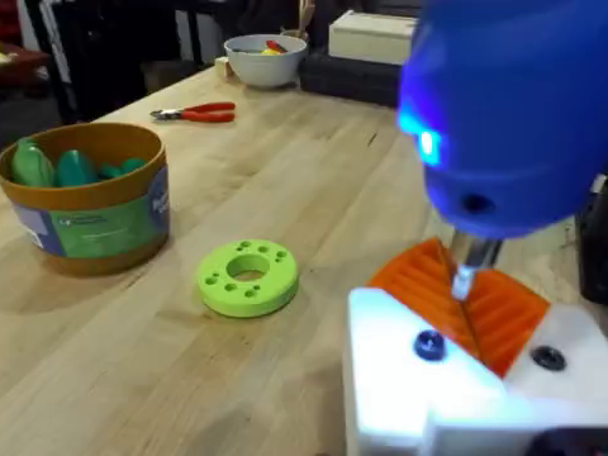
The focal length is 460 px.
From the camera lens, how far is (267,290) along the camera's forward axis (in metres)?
0.388

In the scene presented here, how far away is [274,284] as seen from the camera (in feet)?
1.292

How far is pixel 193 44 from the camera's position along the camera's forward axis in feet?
8.395

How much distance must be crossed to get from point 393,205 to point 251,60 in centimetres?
43.2

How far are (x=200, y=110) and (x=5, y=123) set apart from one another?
2876 mm

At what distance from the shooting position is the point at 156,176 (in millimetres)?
417

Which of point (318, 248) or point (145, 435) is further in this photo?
point (318, 248)

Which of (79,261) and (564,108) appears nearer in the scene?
(564,108)

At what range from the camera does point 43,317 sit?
0.395m

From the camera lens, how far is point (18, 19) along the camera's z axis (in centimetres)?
334.2

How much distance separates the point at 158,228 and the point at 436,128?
0.396 m

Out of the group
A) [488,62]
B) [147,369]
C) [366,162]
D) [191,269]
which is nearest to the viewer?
[488,62]

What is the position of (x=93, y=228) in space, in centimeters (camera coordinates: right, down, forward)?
(-17.7, 0.1, 39.8)

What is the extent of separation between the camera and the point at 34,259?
457 mm

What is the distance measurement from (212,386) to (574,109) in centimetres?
31.4

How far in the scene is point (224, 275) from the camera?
403 millimetres

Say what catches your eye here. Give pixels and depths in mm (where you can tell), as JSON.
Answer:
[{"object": "gold-brown bucket", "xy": [85, 190], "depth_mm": 374}, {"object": "lime-green ring", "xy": [247, 275]}, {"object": "white bowl", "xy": [264, 57], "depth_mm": 807}]

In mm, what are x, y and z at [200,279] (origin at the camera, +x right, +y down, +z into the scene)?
(-88, 44, 402)
